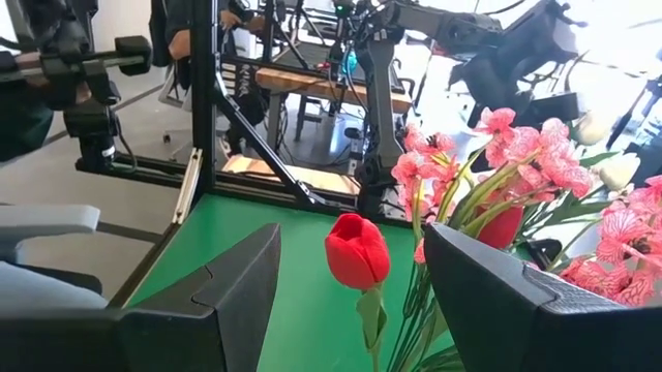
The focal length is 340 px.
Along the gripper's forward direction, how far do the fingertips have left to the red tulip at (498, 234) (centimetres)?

Still 11.9 cm.

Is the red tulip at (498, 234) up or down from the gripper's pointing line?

Move down.

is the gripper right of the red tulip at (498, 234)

no

